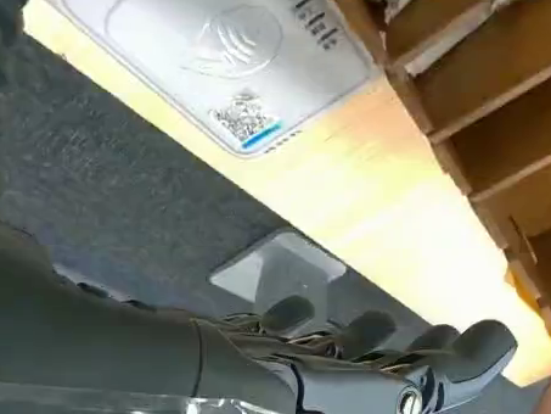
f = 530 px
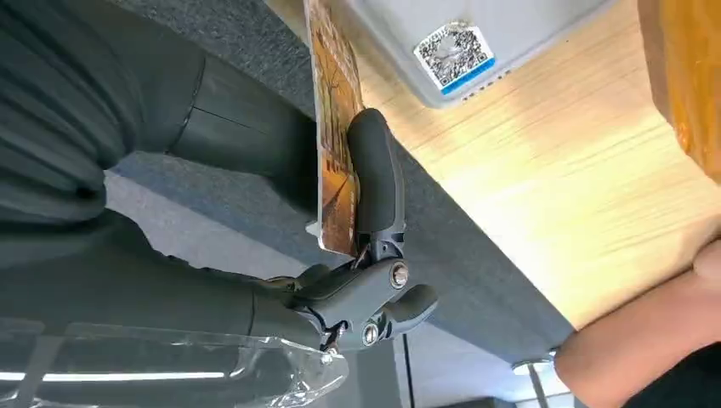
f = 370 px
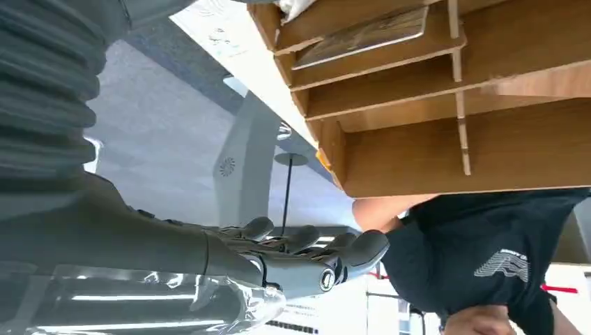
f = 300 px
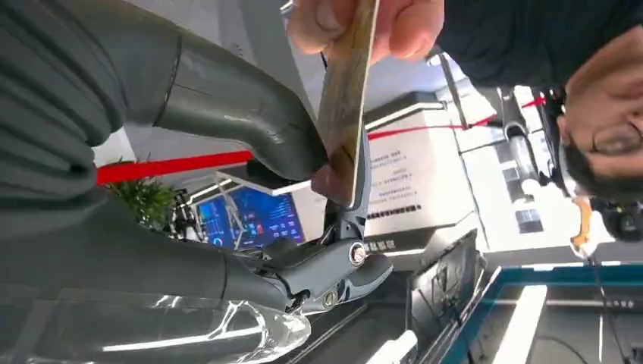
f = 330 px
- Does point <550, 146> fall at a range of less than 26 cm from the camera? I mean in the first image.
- Yep
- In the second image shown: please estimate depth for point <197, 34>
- Around 90.2 cm
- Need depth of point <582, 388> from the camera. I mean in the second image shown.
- Around 46.6 cm
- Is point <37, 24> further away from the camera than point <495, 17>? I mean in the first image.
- Yep
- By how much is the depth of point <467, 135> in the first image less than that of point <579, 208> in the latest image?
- 132.6 cm
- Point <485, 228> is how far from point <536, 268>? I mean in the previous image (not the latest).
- Around 13.5 cm
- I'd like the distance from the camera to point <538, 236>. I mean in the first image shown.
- Around 22.0 cm
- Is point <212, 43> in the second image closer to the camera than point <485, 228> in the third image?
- Nope
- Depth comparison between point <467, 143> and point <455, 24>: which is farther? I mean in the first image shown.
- Point <467, 143>
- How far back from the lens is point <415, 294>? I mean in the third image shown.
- Around 68.8 cm
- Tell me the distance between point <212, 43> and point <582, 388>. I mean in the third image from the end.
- Around 102.7 cm
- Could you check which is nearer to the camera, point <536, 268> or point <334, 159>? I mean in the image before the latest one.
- Point <334, 159>
